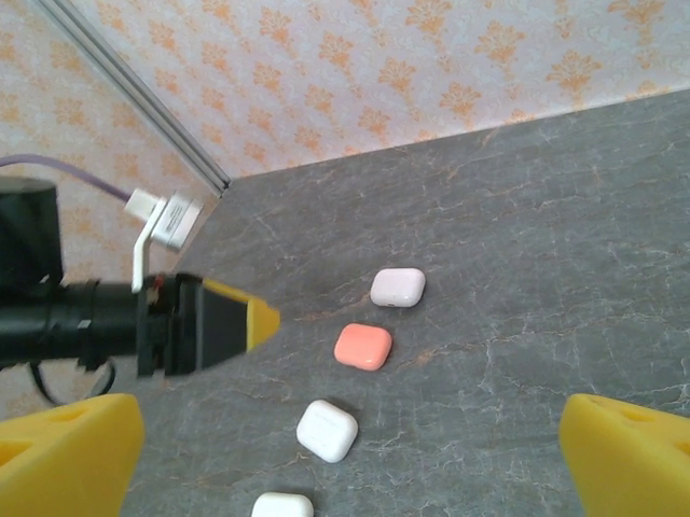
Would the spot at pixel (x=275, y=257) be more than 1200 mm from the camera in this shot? no
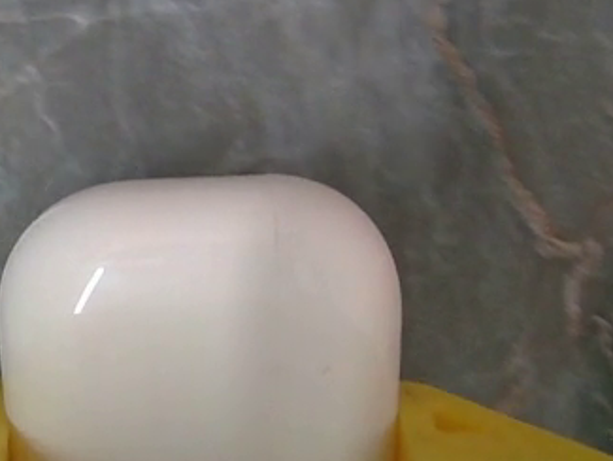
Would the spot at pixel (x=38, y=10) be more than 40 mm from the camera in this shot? yes
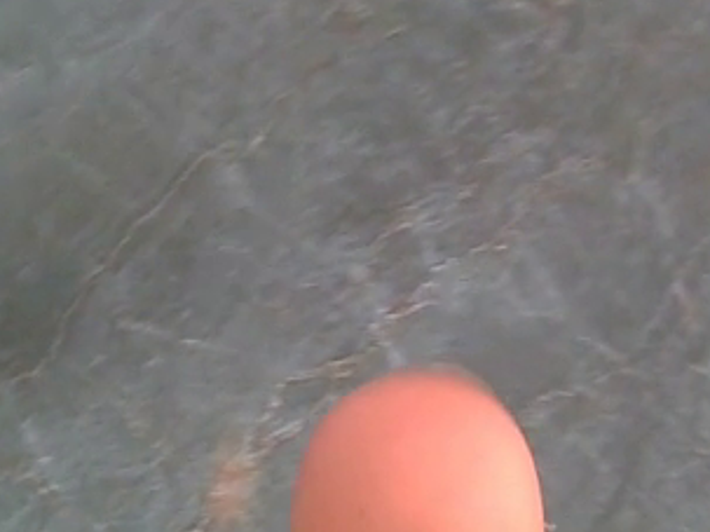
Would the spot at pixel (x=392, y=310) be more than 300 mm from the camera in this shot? no
